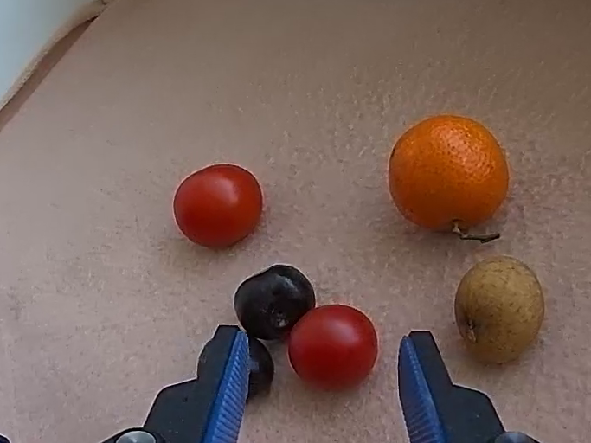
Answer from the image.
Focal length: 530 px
Along the image's vertical axis, the small red tomato located at (333,345) is displaced from the tangerine located at (448,174) in this direction: down.
Relative to the tangerine located at (448,174), the small red tomato located at (333,345) is on the left in the image.
